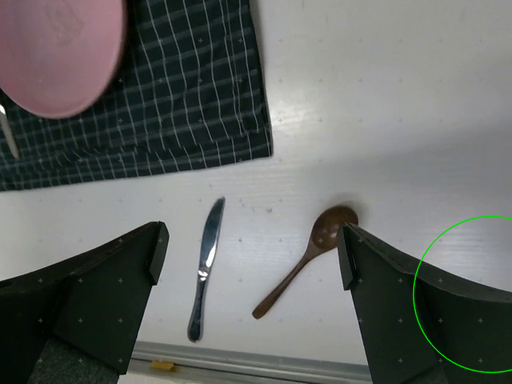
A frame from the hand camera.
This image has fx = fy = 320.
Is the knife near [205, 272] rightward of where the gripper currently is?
Nope
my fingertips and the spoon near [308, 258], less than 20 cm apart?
Yep
